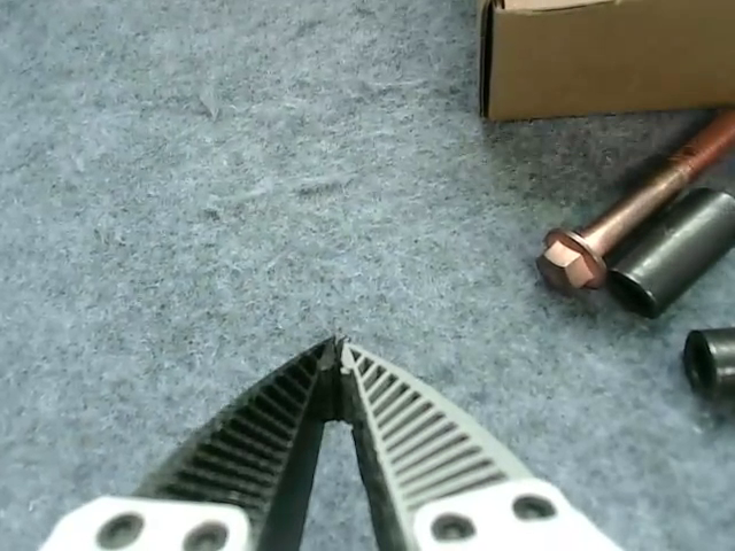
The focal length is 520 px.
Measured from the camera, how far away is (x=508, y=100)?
16.1cm

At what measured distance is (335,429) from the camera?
15.2cm

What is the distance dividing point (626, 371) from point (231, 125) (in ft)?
0.504

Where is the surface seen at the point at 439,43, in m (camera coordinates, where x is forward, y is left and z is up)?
(0.184, -0.026, 0.082)

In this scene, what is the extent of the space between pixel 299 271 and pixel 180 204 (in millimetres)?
53

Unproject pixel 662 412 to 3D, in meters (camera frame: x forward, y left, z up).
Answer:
(0.137, -0.078, -0.036)

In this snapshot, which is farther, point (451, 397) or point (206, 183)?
point (206, 183)

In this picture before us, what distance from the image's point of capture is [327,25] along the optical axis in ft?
0.642

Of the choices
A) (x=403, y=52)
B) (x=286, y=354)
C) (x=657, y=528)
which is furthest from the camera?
(x=403, y=52)

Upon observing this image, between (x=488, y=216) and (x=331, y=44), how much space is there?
0.296 feet

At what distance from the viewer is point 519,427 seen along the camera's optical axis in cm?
14.3

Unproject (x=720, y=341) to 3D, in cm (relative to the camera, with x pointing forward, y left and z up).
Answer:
(12.6, -8.6, -1.6)

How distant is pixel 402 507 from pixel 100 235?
0.158 m

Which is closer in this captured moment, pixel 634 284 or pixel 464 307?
pixel 634 284

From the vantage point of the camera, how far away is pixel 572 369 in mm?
144

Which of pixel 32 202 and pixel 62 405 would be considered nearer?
pixel 62 405

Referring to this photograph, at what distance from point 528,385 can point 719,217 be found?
0.215 ft

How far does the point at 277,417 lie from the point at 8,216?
0.163m

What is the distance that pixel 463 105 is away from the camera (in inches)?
6.87

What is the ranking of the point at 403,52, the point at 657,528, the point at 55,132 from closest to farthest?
the point at 657,528
the point at 403,52
the point at 55,132

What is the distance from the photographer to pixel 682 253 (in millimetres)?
133

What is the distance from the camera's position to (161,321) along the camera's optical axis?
0.174 meters

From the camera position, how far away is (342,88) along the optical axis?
0.186 m
